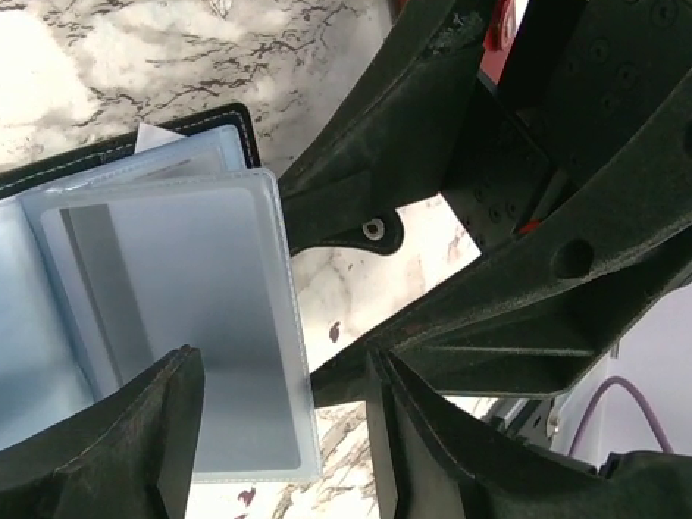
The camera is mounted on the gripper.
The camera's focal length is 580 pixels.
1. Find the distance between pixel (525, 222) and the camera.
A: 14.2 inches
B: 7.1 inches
B: 7.1 inches
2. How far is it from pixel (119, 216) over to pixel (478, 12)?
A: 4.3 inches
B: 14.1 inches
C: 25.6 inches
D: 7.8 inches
A: 4.3 inches
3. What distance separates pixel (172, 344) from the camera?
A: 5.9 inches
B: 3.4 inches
A: 5.9 inches
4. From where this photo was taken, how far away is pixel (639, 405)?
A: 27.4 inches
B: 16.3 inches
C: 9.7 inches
A: 27.4 inches
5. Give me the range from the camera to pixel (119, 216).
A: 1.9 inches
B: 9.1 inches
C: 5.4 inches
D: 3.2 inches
C: 5.4 inches
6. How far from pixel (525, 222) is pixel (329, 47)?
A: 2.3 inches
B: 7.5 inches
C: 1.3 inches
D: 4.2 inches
D: 4.2 inches
